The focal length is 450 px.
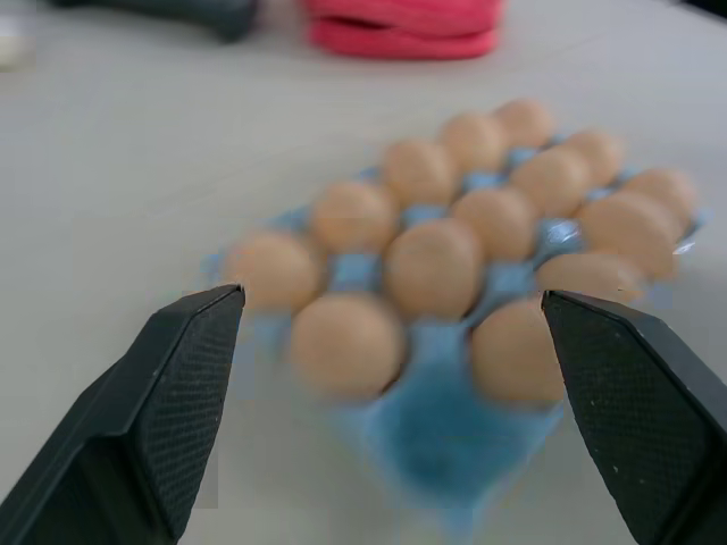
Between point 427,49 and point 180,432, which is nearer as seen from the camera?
point 180,432

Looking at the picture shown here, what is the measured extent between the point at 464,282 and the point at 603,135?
139 mm

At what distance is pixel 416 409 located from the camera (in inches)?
5.93

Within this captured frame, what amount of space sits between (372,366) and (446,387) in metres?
0.028

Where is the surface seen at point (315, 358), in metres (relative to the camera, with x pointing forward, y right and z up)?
(0.148, -0.016, -0.028)

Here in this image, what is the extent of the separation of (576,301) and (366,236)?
109 millimetres

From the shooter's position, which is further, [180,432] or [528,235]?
[528,235]

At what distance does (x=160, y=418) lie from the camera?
0.062m

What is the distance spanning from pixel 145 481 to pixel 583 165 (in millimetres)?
232

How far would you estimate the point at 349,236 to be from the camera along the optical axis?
0.187m

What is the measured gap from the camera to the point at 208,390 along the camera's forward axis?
0.262 feet

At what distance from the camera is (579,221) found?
21.1cm

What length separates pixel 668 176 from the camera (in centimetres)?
22.6

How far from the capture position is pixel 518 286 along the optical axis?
17.8 centimetres

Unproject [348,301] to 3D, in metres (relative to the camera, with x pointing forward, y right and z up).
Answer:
(0.156, -0.005, -0.010)

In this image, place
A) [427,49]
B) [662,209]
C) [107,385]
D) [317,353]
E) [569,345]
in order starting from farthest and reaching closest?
[427,49] → [662,209] → [317,353] → [569,345] → [107,385]

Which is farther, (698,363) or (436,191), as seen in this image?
(436,191)

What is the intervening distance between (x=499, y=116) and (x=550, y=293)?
185 mm

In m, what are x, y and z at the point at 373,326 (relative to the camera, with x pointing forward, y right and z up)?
(0.151, 0.003, -0.018)

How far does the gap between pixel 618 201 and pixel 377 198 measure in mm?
112

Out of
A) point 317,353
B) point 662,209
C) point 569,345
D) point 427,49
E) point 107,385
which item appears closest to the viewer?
point 107,385

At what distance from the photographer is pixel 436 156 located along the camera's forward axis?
21.5 centimetres

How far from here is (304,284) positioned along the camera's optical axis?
17.4 cm
